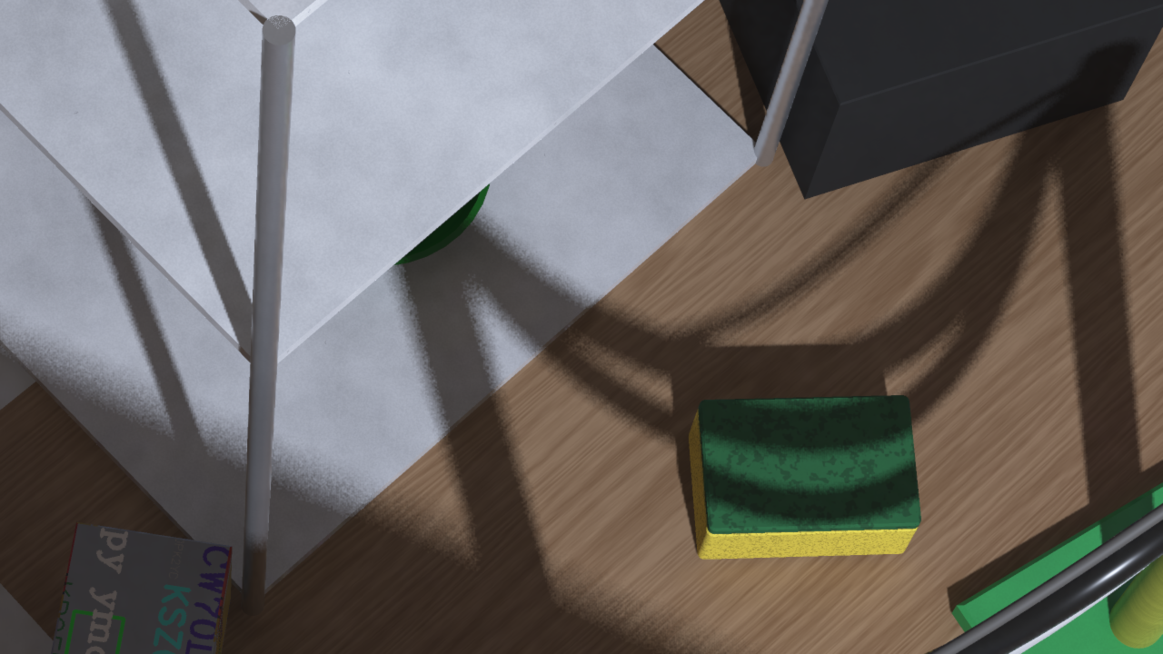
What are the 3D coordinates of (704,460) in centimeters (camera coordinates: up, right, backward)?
(-5.5, 5.1, -152.1)

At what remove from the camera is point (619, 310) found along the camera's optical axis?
1585mm

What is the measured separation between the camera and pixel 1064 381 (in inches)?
62.69

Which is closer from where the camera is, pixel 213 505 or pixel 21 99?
pixel 21 99

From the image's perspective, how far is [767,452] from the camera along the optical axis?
152.4 centimetres

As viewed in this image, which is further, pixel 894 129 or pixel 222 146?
pixel 894 129

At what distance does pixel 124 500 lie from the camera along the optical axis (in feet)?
5.023

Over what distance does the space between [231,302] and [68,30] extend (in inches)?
4.71

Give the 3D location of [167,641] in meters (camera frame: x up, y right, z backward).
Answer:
(-0.123, -0.162, -1.435)

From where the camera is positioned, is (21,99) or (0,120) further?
(0,120)

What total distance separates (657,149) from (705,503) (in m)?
0.177

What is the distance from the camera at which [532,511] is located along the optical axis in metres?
1.546

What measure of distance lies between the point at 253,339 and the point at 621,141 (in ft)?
1.311

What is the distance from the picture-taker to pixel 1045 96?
5.265 feet

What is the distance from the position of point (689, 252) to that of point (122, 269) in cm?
24.5

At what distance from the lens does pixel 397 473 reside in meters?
1.541

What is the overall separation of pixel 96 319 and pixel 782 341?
11.57 inches

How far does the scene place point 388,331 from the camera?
1564 millimetres

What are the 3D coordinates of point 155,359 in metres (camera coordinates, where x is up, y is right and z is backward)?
(-0.014, -0.179, -1.549)

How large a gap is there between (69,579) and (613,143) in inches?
12.82

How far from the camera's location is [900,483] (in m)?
1.525
